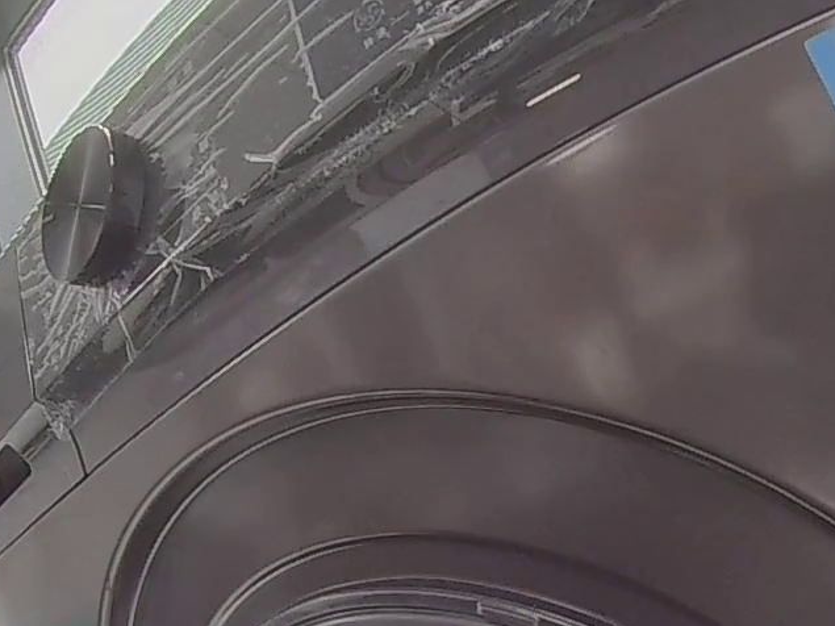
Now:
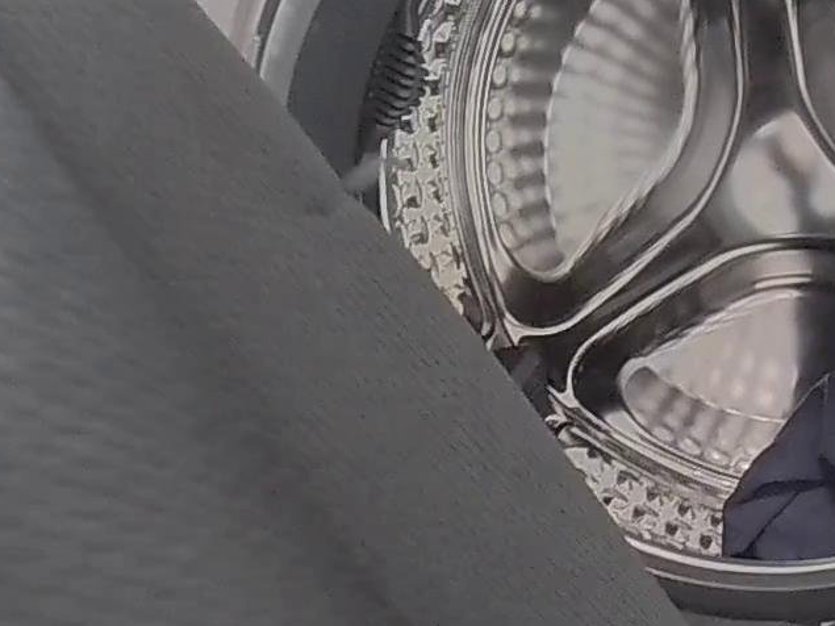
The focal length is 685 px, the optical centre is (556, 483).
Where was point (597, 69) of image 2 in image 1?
hidden
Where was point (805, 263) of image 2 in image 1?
out of view
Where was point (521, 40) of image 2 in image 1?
hidden
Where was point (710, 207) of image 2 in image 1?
out of view
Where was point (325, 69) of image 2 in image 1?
out of view
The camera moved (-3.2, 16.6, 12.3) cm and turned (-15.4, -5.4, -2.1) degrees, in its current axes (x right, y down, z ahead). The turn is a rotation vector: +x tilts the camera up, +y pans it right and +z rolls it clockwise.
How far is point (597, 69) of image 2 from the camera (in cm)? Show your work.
In image 1: hidden, so can't triangulate
Estimated depth ≈ 43.4 cm
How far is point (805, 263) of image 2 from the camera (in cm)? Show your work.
In image 1: out of view, so can't triangulate
Estimated depth ≈ 42.2 cm
